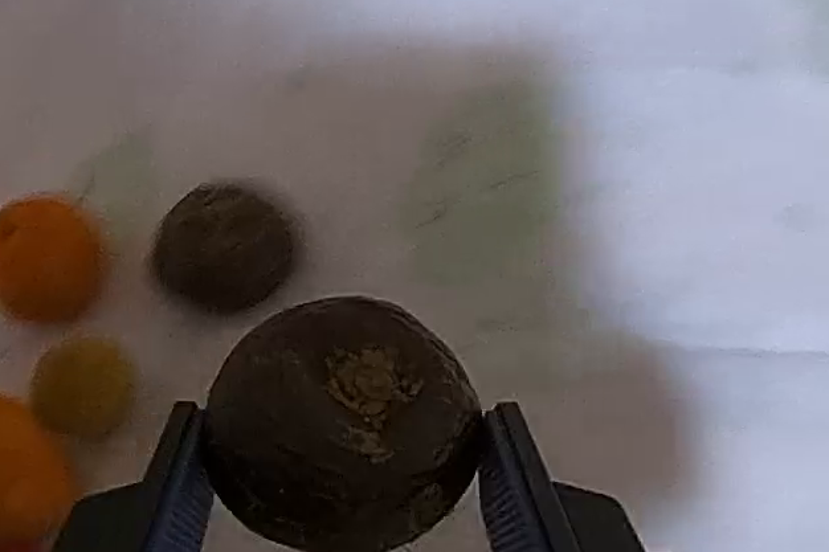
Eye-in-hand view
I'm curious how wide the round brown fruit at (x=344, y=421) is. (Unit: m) 0.040 metres
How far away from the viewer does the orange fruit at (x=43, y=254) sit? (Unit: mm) 219 millimetres
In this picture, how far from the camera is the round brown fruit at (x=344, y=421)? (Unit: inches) 4.4 inches
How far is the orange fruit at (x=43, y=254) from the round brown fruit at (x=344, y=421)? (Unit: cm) 13.8 centimetres
